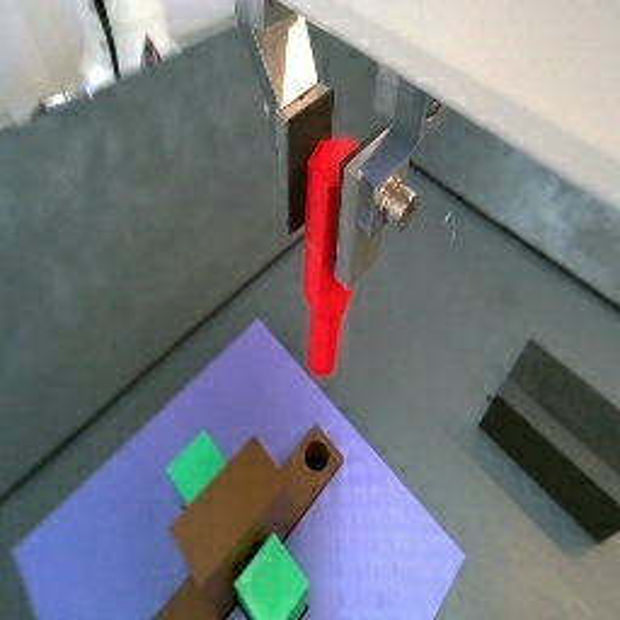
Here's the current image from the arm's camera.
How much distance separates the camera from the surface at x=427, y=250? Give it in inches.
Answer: approx. 19.9in
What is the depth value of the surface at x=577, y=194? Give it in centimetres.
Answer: approx. 48.4cm
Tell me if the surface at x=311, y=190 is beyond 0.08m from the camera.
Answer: yep
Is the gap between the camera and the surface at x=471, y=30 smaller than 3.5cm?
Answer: nope
